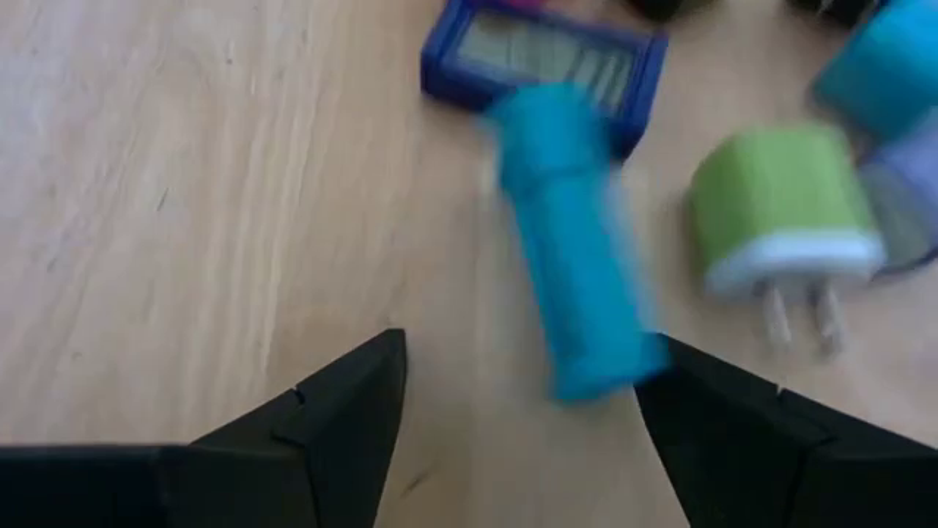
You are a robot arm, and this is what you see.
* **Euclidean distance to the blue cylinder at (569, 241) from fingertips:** 3 cm
